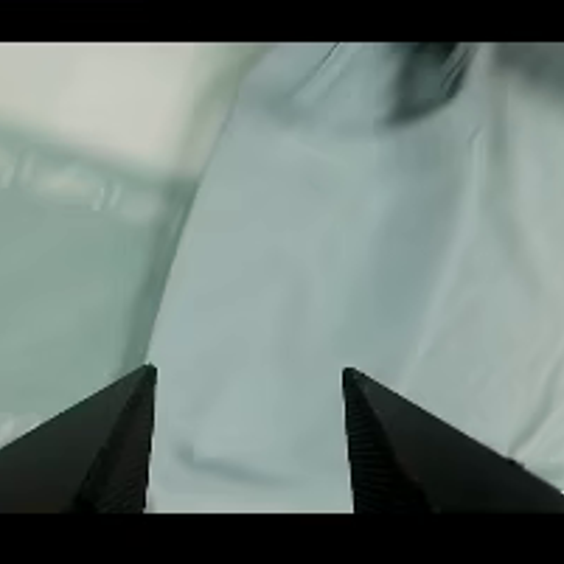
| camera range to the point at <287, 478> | 37 centimetres |
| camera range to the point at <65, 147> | 25 centimetres |
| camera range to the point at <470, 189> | 35 centimetres |
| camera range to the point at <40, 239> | 26 centimetres |
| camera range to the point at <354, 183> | 32 centimetres |
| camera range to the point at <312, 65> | 29 centimetres |
